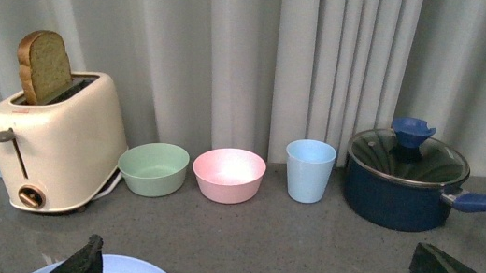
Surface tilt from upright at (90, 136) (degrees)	4°
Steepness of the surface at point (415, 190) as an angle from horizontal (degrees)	89°
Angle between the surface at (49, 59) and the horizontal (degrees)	88°
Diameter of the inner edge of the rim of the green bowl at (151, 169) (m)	0.11 metres
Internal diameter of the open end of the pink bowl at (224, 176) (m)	0.11 metres
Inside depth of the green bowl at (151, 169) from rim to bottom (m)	0.04 metres
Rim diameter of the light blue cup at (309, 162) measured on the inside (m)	0.07 metres
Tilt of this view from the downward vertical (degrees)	65°
